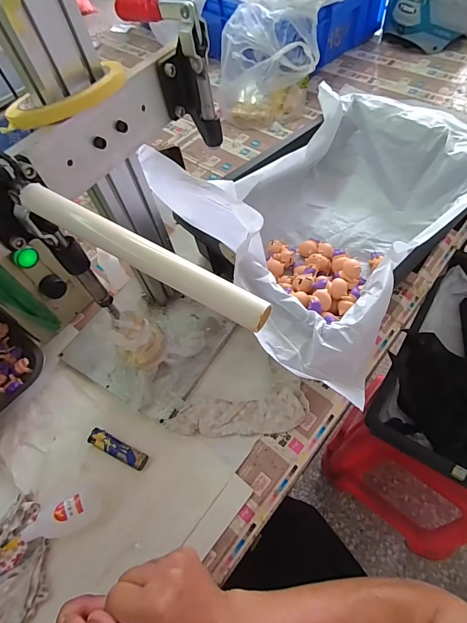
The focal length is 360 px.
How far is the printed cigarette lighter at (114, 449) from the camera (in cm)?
44.9
